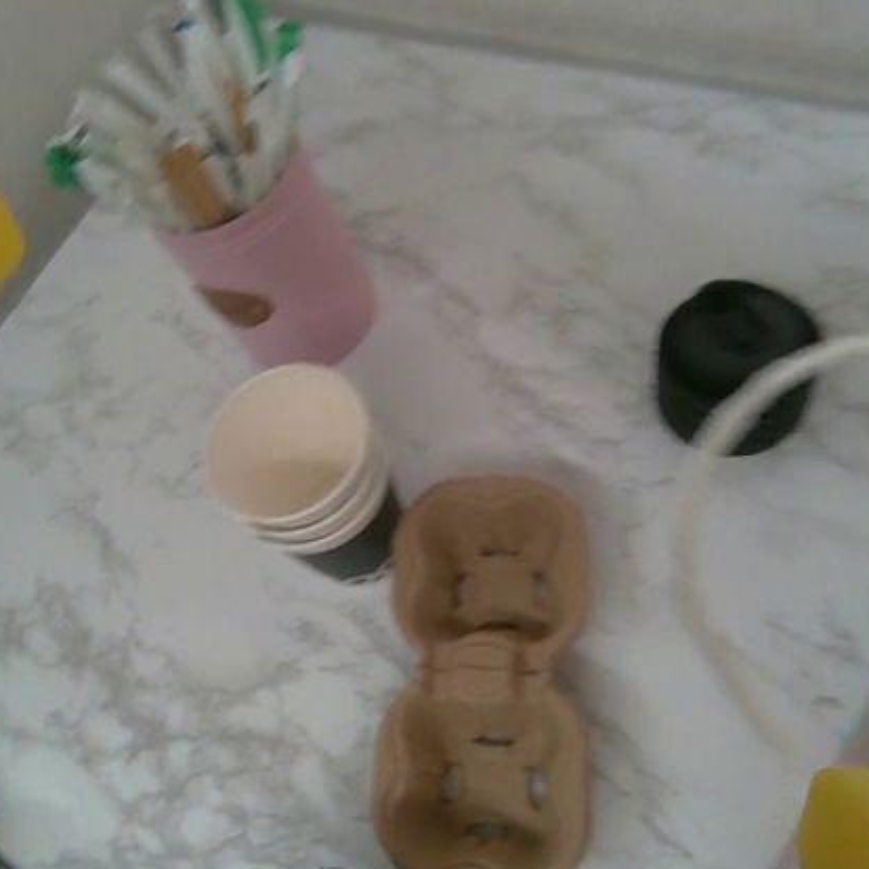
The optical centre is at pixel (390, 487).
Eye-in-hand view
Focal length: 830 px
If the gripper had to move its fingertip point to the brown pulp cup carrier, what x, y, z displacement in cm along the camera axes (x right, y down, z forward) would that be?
(4.8, 13.2, 34.1)
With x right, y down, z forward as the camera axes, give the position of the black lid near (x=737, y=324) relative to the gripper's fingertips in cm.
(19.3, -12.7, 36.4)
